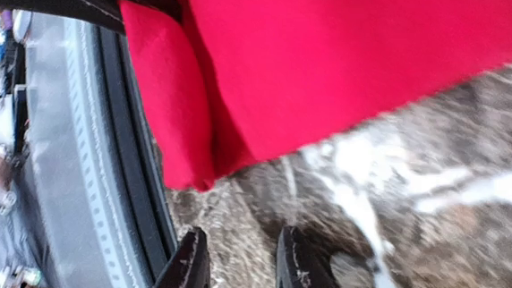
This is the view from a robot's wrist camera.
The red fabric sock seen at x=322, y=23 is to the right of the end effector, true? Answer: yes
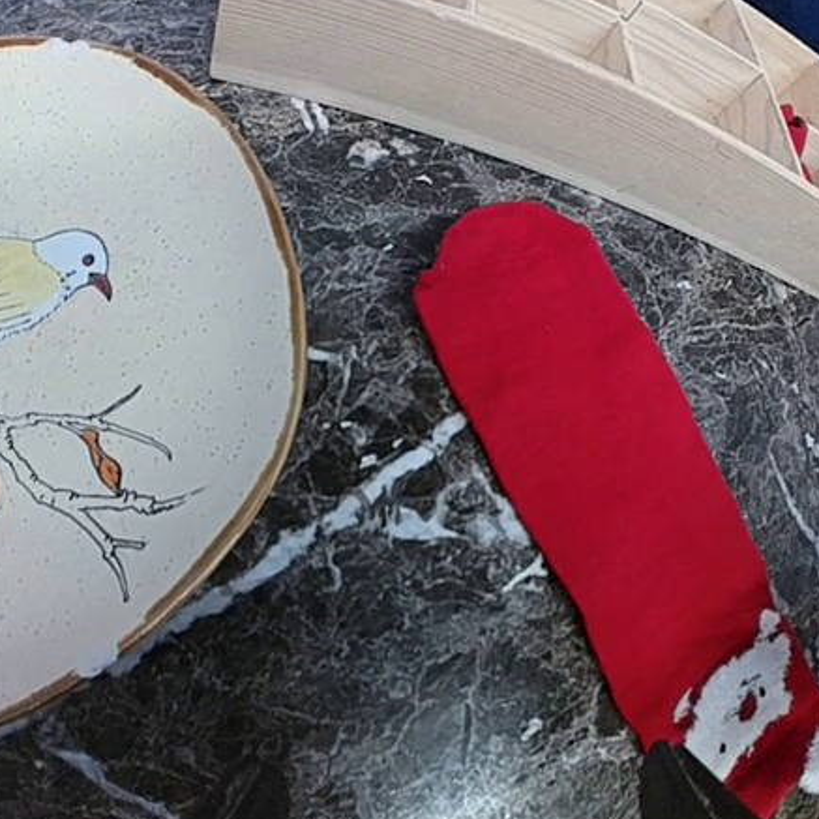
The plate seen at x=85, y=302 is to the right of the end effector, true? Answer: no
